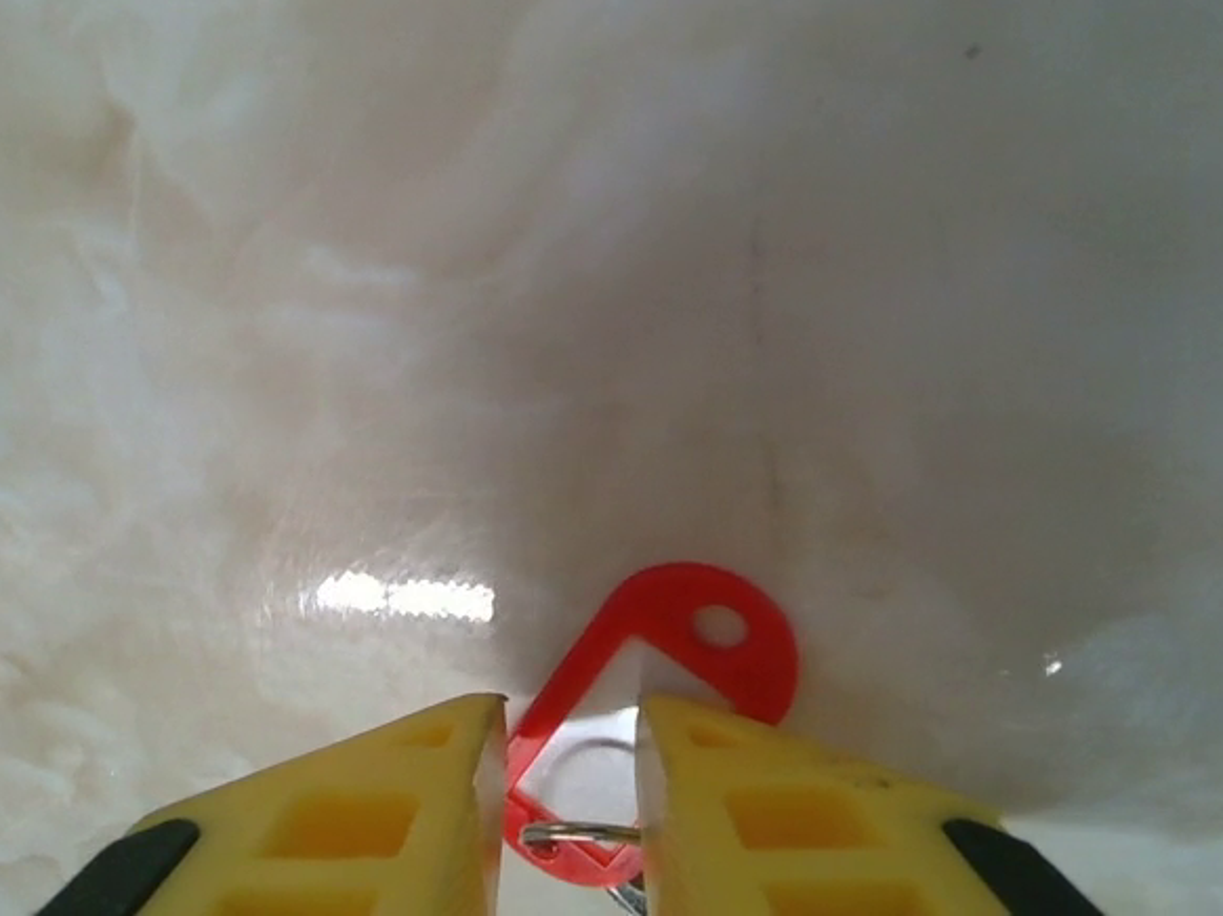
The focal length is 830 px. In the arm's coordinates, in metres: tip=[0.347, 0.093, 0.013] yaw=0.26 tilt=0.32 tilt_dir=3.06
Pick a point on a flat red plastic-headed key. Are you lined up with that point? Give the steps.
Flat red plastic-headed key: pixel (677, 643)
Spot straight below the gripper: (585, 707)
Error right in the picture ≈ 0.011 m
Error up in the picture ≈ 0.011 m
Picture right, in the arm's axes = (cos(yaw), sin(yaw)) = (cos(0.26), sin(0.26)) = (0.966, 0.257)
Picture up, in the arm's axes = (-sin(yaw), cos(yaw)) = (-0.257, 0.966)
Move = error right * picture right + error up * picture up = 0.011 * (0.966, 0.257) + 0.011 * (-0.257, 0.966) = (0.008, 0.013) m
Goal = tip + move = (0.347, 0.093) + (0.008, 0.013) = (0.355, 0.106) m
Distance to move = sqrt(0.008^2 + 0.013^2) = 0.015 m
Lined up (within 0.02 m)? 0.015 < 0.02, so yes
